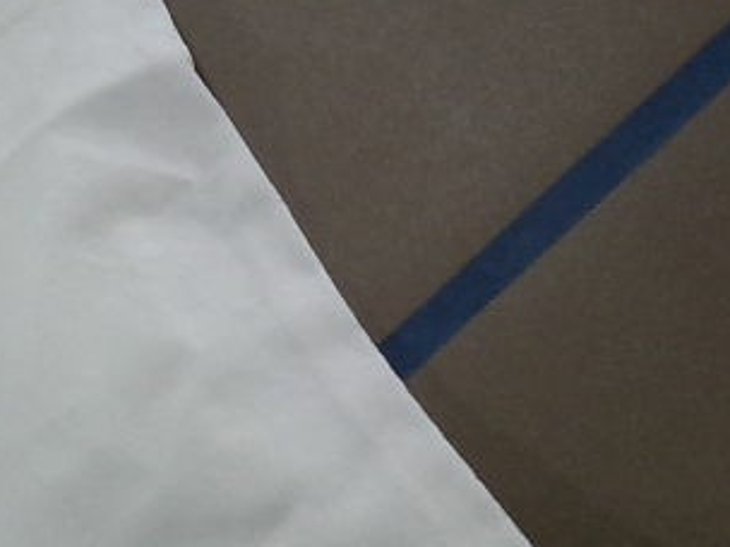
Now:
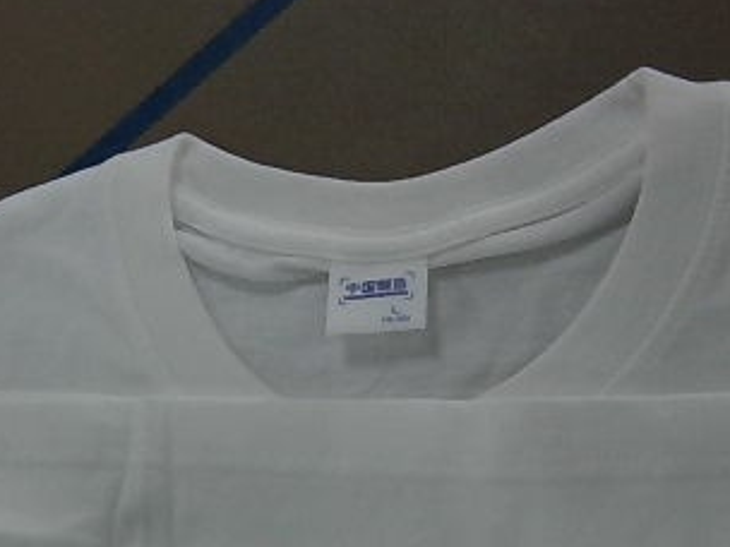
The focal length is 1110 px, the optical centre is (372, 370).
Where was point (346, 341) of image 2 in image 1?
out of view
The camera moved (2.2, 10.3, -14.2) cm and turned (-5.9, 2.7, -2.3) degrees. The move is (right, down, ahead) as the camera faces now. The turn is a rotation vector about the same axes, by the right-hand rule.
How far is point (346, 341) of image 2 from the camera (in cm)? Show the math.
Same point in image 1: out of view, so can't triangulate
Depth by eye ≈ 33.4 cm
